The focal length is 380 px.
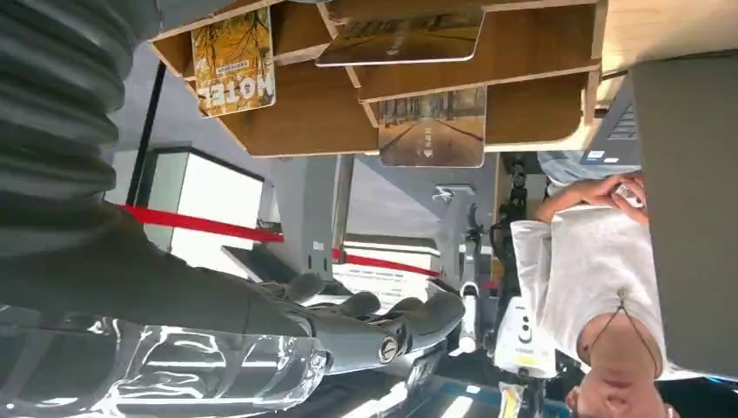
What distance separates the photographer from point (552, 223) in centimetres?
99.5

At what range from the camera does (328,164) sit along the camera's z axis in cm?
149.1

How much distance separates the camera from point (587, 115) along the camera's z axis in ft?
0.546

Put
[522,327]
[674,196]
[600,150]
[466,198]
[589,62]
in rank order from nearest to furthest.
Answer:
[589,62] → [674,196] → [600,150] → [522,327] → [466,198]

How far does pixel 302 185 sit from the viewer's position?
1.372 m

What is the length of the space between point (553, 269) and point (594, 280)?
0.312 ft

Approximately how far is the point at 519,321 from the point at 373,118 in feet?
6.195

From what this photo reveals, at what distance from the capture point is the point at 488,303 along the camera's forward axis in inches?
82.39

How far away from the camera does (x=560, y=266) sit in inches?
38.18

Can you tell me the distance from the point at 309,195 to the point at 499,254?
1.241 m

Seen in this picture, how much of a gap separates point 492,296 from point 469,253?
29.9cm

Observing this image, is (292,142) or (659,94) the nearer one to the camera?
(292,142)

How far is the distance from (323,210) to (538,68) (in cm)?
131.3

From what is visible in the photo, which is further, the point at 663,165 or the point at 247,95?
the point at 663,165

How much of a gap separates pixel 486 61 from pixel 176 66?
159 millimetres

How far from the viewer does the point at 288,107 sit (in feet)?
0.763

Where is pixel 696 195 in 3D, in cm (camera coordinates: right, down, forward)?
(22.2, -1.1, 25.2)

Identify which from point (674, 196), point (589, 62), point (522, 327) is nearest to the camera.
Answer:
point (589, 62)

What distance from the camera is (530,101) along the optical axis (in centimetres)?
17.6

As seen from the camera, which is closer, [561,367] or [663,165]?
[663,165]

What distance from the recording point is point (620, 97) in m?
0.361

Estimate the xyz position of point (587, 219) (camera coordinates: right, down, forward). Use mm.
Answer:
(557, 18, 960)

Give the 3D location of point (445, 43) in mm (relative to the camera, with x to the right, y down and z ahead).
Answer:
(25, -55, 123)
